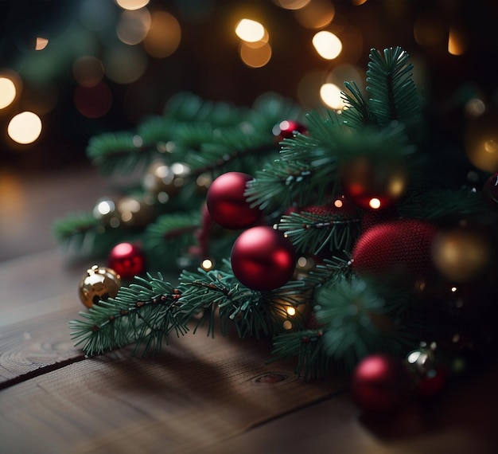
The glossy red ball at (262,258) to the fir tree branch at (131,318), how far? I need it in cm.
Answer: I get 11.4 centimeters.
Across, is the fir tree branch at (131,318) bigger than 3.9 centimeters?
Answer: yes
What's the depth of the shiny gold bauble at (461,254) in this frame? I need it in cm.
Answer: Approximately 63.7 centimeters.
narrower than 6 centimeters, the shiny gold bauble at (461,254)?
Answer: yes
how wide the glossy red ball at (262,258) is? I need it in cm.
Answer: About 4.8 centimeters.
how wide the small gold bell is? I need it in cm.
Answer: 3.6 centimeters, roughly.
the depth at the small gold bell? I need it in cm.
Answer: It's roughly 76.4 centimeters from the lens.
